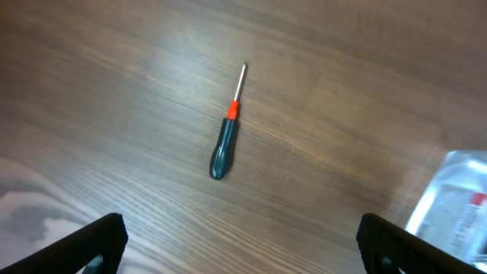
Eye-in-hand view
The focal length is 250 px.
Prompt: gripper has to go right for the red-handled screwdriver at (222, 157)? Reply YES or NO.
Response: NO

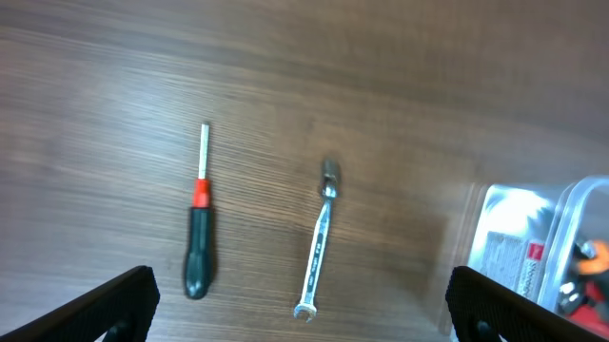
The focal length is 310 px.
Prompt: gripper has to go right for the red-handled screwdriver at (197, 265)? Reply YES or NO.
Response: NO

